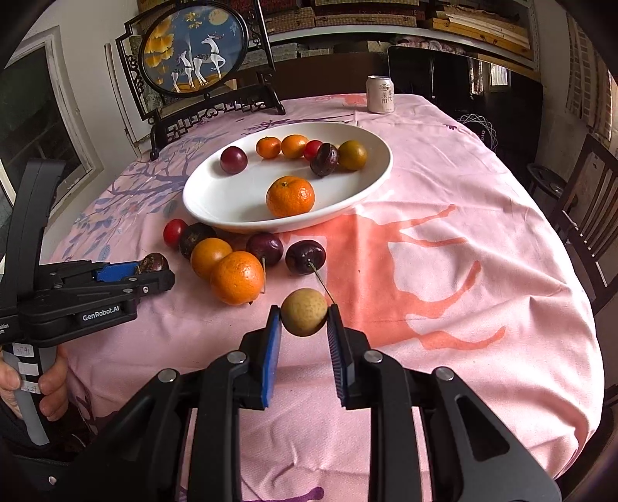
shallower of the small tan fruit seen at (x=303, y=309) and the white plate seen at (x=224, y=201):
the small tan fruit
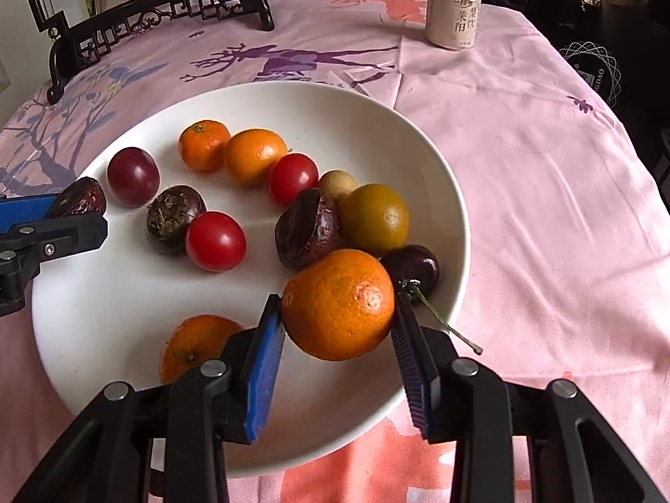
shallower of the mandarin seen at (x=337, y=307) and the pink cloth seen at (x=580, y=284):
the mandarin
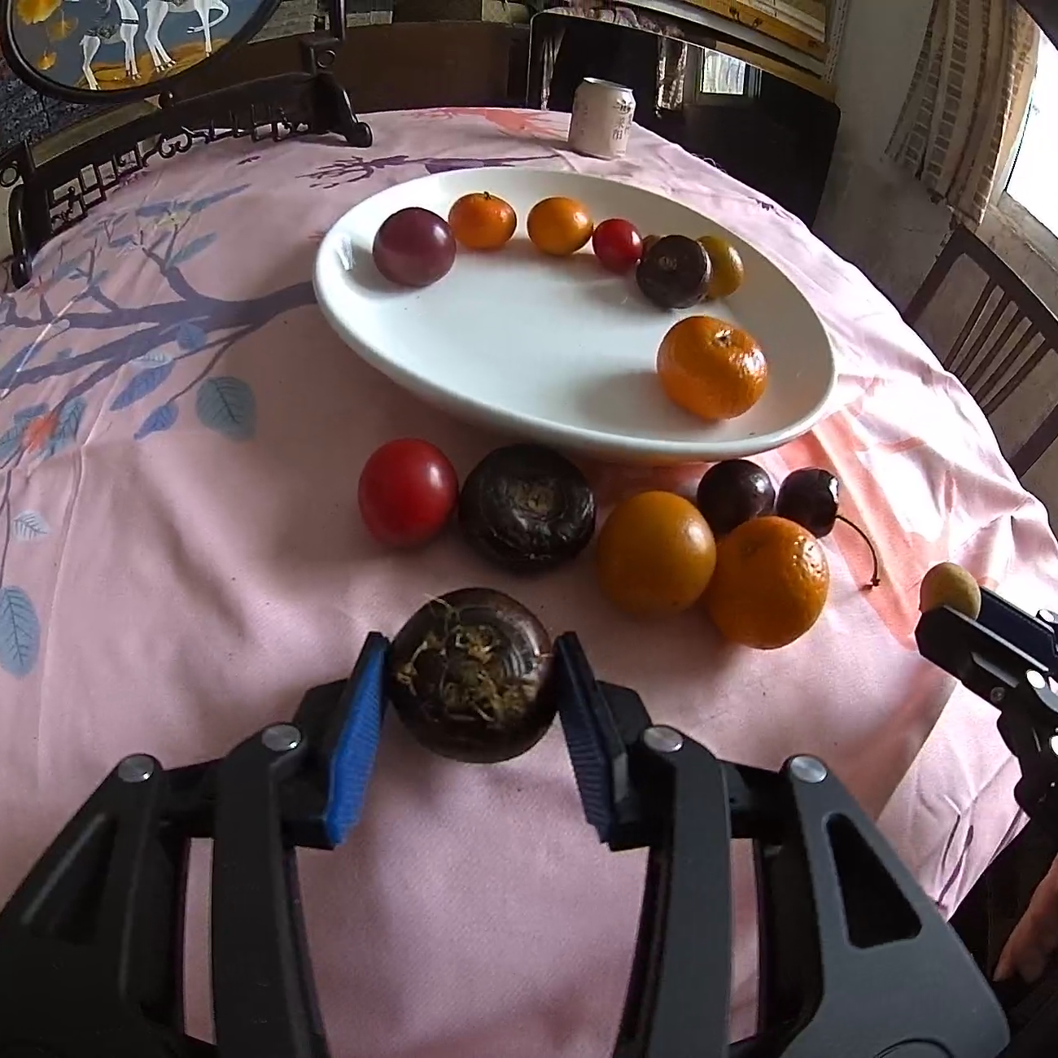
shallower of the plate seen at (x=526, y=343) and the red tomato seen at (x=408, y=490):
the red tomato
